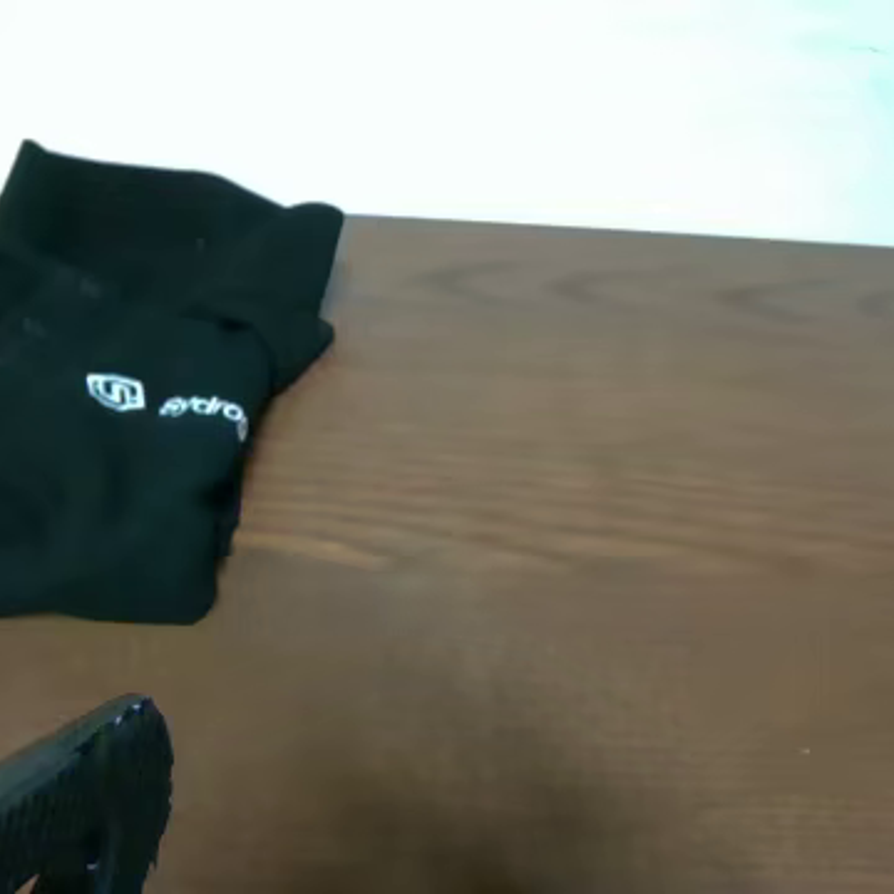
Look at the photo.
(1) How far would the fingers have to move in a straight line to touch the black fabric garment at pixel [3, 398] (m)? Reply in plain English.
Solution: From the fingertips, the distance to the black fabric garment at pixel [3, 398] comes to 0.318 m.
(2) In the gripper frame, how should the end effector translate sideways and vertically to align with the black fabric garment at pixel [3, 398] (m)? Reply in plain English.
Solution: In the gripper frame, pointing the fingers straight at the black fabric garment at pixel [3, 398] calls for a shift of 0.216 m left and 0.052 m down.
